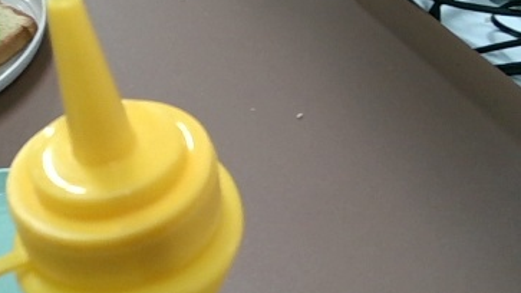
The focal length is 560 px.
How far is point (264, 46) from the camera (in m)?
0.457
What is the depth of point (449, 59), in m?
0.424
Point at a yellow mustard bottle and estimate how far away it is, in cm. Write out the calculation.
Pixel: (125, 207)
Opposite edges: (15, 220), (229, 267)
Size in pixels = sqrt((229 - 15)^2 + (267 - 220)^2) = 219 px
True size ≈ 3.8 cm
Depth = focal length * true size / size in pixels = 560 * 3.8 / 219 = 9.7 cm
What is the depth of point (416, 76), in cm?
41.7
